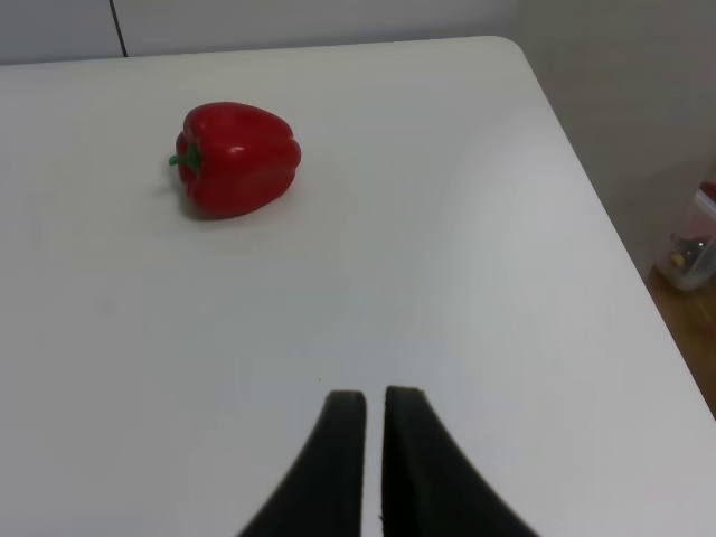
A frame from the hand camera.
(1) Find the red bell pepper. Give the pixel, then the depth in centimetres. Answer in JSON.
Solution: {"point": [237, 157], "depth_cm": 48.3}
